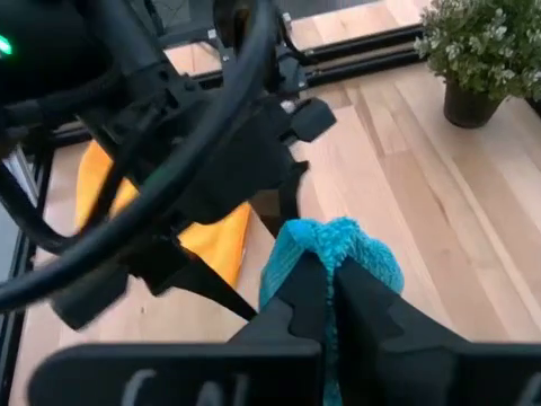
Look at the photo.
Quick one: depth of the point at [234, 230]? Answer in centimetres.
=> 46.3cm from the camera.
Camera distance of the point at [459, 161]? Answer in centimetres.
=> Roughly 47.3cm from the viewpoint.
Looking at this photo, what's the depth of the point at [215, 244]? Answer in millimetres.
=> I'd estimate 458mm.
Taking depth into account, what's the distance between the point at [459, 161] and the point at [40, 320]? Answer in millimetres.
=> 557mm
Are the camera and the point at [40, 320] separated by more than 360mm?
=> Yes
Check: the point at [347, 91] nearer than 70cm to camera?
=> Yes
